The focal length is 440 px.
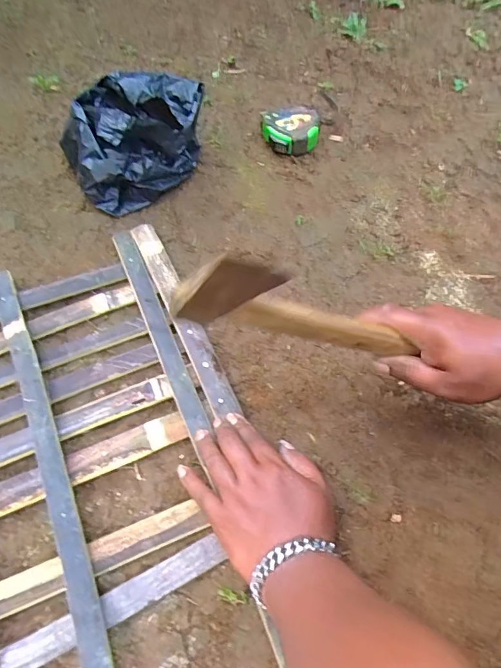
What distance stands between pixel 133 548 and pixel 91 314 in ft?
0.867

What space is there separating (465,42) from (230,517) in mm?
863

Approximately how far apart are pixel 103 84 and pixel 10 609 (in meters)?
0.609

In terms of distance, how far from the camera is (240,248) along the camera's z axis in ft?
1.902

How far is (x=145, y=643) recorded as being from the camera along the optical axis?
38.3 cm

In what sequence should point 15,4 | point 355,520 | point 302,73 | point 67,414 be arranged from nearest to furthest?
point 355,520 < point 67,414 < point 302,73 < point 15,4

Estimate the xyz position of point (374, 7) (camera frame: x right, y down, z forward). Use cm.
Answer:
(24.1, -63.5, 86.0)

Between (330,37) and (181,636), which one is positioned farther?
(330,37)

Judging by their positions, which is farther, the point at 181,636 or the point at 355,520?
the point at 355,520

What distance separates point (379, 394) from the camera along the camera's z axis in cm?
48.5

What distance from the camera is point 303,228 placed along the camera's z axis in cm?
59.2

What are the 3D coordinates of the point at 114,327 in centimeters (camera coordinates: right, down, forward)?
(-16.0, -0.7, 52.2)

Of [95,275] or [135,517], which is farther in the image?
[95,275]

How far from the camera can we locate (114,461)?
448 mm

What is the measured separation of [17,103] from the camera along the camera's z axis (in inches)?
29.80

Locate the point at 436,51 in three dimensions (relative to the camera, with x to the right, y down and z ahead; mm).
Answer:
(321, -487, 762)

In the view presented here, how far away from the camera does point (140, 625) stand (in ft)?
1.275

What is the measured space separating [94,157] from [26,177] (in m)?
0.160

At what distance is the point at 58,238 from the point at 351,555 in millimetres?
525

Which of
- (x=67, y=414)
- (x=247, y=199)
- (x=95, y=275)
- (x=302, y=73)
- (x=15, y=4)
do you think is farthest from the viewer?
(x=15, y=4)

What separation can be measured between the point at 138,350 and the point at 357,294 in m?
0.270

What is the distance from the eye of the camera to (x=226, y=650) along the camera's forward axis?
380 mm

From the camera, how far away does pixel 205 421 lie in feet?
1.508
